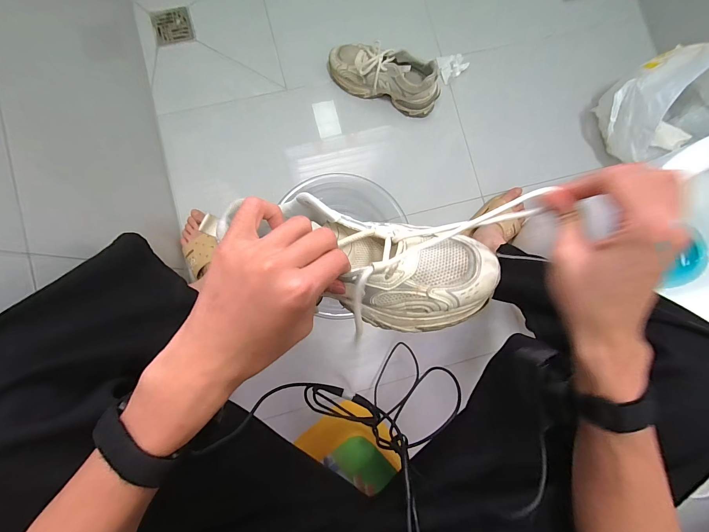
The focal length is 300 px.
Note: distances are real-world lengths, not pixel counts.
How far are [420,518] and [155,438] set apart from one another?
1.043 ft

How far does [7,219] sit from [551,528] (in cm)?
83.0

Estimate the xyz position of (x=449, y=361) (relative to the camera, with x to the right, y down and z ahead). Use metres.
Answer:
(0.255, 0.258, 0.802)

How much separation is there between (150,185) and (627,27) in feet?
4.459

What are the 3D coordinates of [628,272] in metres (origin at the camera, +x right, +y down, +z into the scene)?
(0.189, 0.005, 0.207)

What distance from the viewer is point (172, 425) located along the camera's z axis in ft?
0.606

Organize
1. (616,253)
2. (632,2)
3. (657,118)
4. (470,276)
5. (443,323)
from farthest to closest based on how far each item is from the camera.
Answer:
(632,2) > (657,118) > (443,323) > (470,276) > (616,253)

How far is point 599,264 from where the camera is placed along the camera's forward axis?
0.218 m

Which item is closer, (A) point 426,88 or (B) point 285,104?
(A) point 426,88

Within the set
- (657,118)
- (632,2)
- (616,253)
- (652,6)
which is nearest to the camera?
(616,253)

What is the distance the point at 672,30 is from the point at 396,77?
955 mm

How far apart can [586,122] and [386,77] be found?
2.033ft

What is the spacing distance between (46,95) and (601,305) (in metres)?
0.844

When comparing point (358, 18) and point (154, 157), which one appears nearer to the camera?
point (154, 157)

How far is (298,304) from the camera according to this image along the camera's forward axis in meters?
0.183

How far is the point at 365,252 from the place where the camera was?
329 millimetres

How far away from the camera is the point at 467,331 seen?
81.5 cm

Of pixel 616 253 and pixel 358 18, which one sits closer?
pixel 616 253

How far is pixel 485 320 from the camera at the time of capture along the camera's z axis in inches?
32.02

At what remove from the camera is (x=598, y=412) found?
24.0cm

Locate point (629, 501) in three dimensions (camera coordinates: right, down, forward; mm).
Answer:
(225, 193, 245)

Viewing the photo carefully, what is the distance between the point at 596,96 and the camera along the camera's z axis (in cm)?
87.5

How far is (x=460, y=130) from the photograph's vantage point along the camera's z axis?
2.732ft
